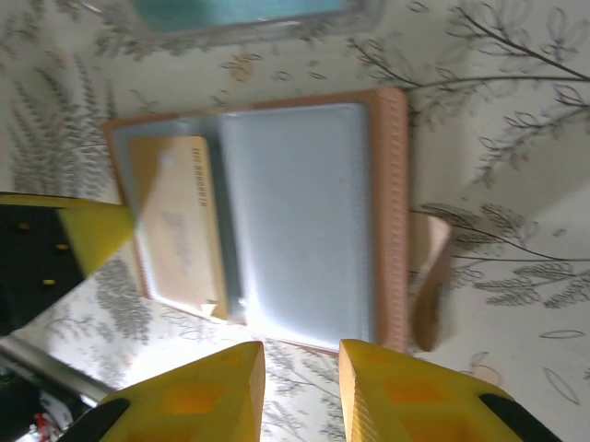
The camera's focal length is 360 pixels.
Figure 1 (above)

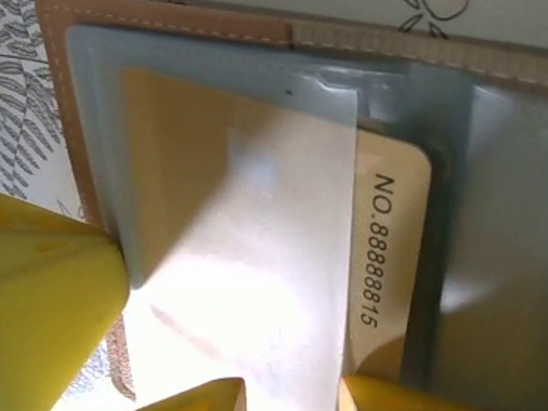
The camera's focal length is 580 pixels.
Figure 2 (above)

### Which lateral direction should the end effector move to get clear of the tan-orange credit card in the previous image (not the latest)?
Right.

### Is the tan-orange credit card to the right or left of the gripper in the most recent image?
Right.

